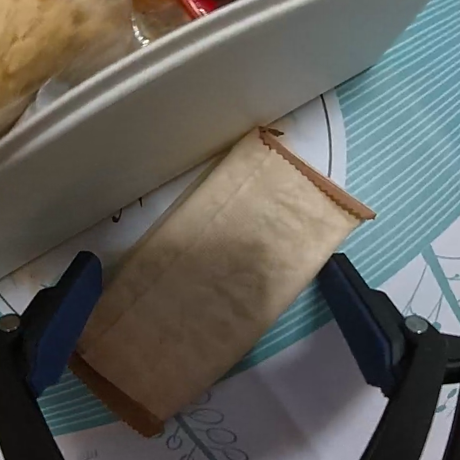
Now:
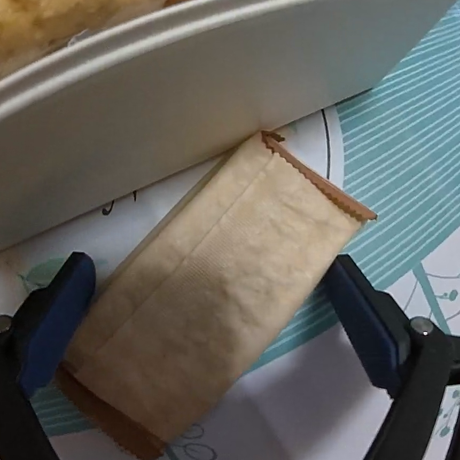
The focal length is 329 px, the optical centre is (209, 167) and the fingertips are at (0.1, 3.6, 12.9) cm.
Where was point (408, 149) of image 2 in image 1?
[415, 127]
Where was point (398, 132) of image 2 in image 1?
[403, 109]
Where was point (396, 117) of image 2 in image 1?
[401, 93]
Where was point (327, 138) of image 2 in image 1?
[327, 124]
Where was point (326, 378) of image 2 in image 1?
[333, 365]
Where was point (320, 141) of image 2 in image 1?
[320, 128]
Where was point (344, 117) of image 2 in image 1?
[344, 99]
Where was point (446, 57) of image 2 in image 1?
[452, 22]
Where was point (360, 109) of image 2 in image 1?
[362, 88]
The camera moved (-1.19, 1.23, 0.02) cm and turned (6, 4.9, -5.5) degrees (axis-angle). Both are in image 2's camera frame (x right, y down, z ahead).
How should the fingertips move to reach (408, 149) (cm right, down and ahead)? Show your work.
Match in image 1: (415, 127)
Lens distortion: large, but it mostly cancels out here
Corrected for the turn = (415, 127) rotated by (-6, -4.9, 5.5) degrees = (378, 180)
Disparity in y = 180 - 149 = 31 px
Pixels from centre = 180 - 167 = 13 px
Depth = (focal length · move down - pixels from centre · move ahead) / disparity = (329 · 1.23 - 13 · 0.02) / 31 = (404.67 - 0.26) / 31 = 404.41 / 31 = 13.0 cm
Right of the camera ≈ 9.0 cm
Down from the camera ≈ -0.8 cm
Offset = (right, down, depth) - fingertips = (9.0, -0.8, 13.0) - (0.1, 3.6, 12.9) = (8.9, -4.4, 0.1) cm
Between the fingers? no
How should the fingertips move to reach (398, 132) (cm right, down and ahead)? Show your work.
Match in image 1: (403, 109)
Lens distortion: large, but it mostly cancels out here
Corrected for the turn = (403, 109) rotated by (-6, -4.9, 5.5) degrees = (368, 162)
Disparity in x = 368 - 398 = -30 px
Pixels from centre = 368 - 209 = 159 px
Depth = (focal length · move right - pixels from centre · move ahead) / disparity = (329 · (-1.19) - 159 · 0.02) / (-30) = (-391.51 - 3.18) / (-30) = -394.69 / (-30) = 13.2 cm
Right of the camera ≈ 8.6 cm
Down from the camera ≈ -1.6 cm
Offset = (right, down, depth) - fingertips = (8.6, -1.6, 13.2) - (0.1, 3.6, 12.9) = (8.5, -5.2, 0.3) cm
Between the fingers? no
